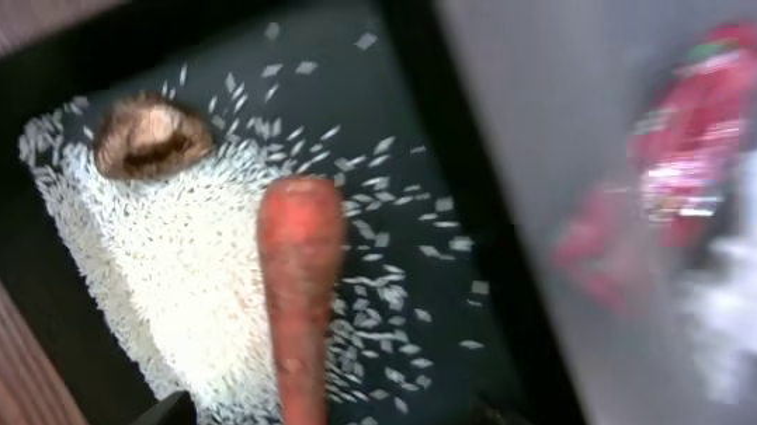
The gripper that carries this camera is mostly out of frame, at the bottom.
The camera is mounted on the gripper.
Question: Does the direction the gripper faces take it within 40 mm of the brown food scrap at (155,139)?
Answer: No.

Question: How far ahead of the fingertips, in the direction they point, is the brown food scrap at (155,139)?
Answer: 98 mm.

